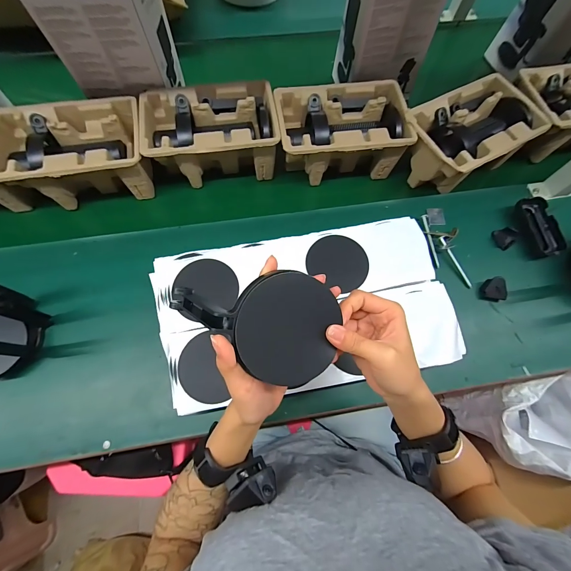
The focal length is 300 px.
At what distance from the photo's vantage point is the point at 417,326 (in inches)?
17.02

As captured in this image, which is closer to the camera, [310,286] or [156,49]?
[310,286]

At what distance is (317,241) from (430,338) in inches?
8.52

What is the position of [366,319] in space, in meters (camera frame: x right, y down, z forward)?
(0.082, 0.035, 0.302)

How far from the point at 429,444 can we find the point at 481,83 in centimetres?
63.3

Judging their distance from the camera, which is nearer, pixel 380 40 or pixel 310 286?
pixel 310 286

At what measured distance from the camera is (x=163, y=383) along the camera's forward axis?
452mm

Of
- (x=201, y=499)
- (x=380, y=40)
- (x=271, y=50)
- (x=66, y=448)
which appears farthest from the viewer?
(x=271, y=50)

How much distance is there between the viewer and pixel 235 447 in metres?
0.304

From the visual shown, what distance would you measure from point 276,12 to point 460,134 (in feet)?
1.955

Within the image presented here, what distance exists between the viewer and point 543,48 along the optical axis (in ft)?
1.990

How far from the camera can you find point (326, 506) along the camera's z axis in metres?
0.274

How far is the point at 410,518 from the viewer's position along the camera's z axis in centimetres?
24.1

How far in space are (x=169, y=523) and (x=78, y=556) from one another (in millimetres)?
970

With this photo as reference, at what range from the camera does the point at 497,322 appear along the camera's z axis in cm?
49.5

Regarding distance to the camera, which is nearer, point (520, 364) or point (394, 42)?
point (520, 364)

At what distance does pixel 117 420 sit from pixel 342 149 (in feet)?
1.764

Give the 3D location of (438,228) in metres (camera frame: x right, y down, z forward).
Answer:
(0.279, -0.104, 0.542)

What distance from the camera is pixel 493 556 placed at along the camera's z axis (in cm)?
22.9

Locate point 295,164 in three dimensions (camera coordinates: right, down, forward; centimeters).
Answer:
(1.9, -23.3, 57.5)

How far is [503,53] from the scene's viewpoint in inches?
26.39

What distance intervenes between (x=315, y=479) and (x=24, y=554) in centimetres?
113.7

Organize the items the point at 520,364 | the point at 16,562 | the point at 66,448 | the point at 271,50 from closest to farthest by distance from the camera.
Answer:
1. the point at 66,448
2. the point at 520,364
3. the point at 271,50
4. the point at 16,562
